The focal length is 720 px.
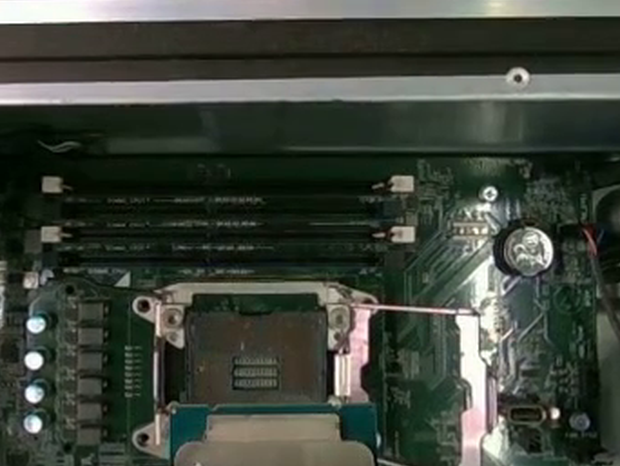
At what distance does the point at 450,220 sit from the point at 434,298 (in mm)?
34

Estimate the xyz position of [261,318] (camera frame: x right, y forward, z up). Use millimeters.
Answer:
(-20, 302, -36)

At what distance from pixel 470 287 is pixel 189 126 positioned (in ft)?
0.45

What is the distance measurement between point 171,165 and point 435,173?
11.3cm

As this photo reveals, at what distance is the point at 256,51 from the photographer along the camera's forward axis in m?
0.16

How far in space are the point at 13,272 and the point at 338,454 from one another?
0.20 metres

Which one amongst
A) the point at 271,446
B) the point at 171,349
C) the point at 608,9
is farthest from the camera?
the point at 608,9

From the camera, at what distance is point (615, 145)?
0.988 feet

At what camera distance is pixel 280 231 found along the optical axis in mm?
305

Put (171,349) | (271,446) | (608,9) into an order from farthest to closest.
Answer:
(608,9)
(171,349)
(271,446)

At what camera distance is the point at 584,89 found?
16.4cm

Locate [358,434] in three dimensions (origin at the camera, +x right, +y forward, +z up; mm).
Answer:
(10, 163, -44)

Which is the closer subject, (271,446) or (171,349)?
(271,446)

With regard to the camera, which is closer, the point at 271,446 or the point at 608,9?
the point at 271,446

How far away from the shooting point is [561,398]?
31.4cm

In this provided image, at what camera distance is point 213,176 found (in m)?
0.30

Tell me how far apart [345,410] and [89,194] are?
0.18 m

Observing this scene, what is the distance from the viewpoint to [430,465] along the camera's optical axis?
1.011ft

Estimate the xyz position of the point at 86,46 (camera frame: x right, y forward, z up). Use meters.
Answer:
(-0.050, 0.155, 0.042)

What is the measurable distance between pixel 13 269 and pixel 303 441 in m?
0.19

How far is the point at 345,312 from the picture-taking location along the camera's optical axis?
0.30 metres

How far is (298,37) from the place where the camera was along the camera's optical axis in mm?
158

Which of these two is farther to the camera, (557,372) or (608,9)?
(608,9)
